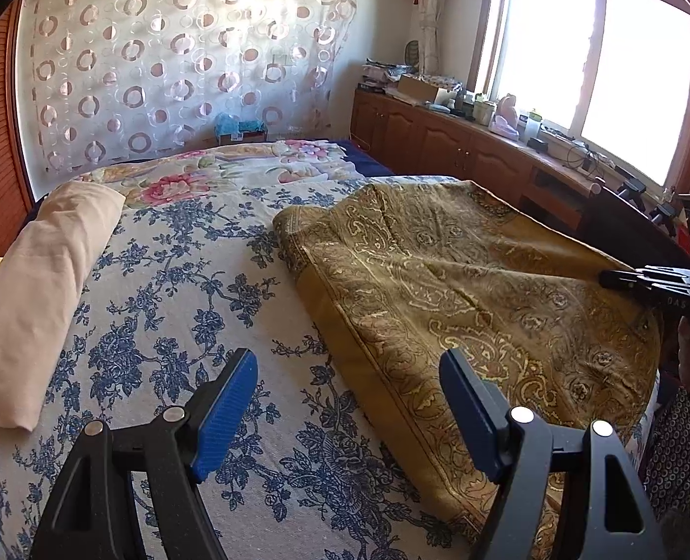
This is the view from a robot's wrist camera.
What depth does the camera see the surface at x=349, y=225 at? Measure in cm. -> That's 27.1 centimetres.
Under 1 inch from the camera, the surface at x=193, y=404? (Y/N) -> N
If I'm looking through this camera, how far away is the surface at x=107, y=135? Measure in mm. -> 1268 millimetres, roughly.
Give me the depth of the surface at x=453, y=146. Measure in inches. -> Around 57.3 inches.
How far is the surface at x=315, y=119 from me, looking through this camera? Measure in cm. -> 198.2 centimetres.
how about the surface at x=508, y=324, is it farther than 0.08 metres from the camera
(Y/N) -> Y
